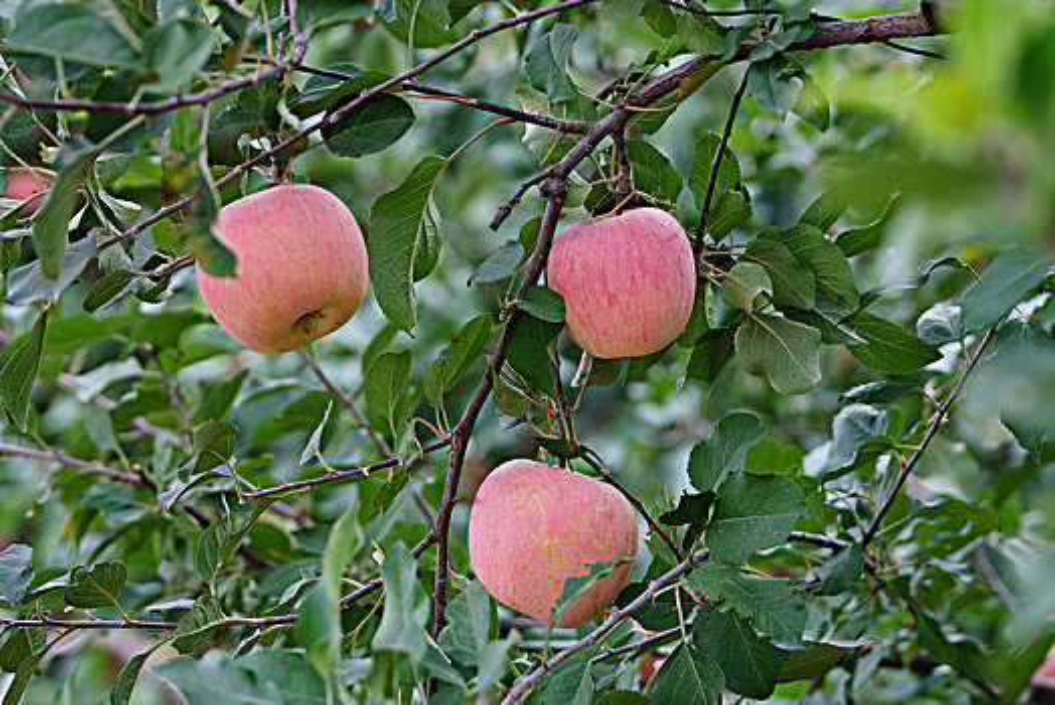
Check the photo: how much farther is the green leaf @ (403,240) than the spot at (1003,95)?
(A) 34.1 cm
(B) 23.2 cm
A
Check the photo: how much farther is the brown branch @ (929,438) than the spot at (963,150)?
(A) 13.7 cm
(B) 23.2 cm
(C) 39.1 cm
(D) 65.9 cm
C
Q: distance between the green leaf @ (403,240) and the ripe apple @ (286,268)?
(A) 10.2 cm
(B) 4.7 cm
(C) 6.9 cm
C
Can you tell how far the ripe apple @ (286,268) is from the camera?
(A) 143.6 cm
(B) 71.1 cm
B
Distance of the spot at (756,589) from the lens?
(A) 8.7 cm
(B) 34.9 cm
(C) 17.4 cm
(D) 70.0 cm
D
The spot at (766,262) — depth?
(A) 159.9 cm
(B) 78.6 cm
B
